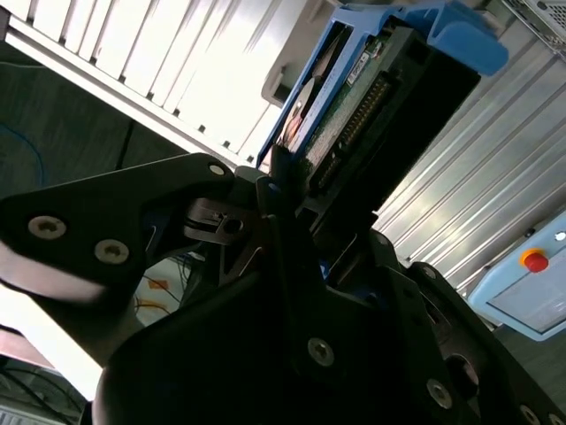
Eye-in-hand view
The distance from the camera to the spot at 127,134 is 134.0 centimeters.
The spot at 300,127 sits 17.2 centimeters from the camera.
Between the spot at 298,47 and the spot at 127,134, the distance is 110.9 centimeters.
The spot at 298,47 sits 42.2 centimeters from the camera.
The spot at 194,108 has a depth from the camera of 47.4 centimeters.
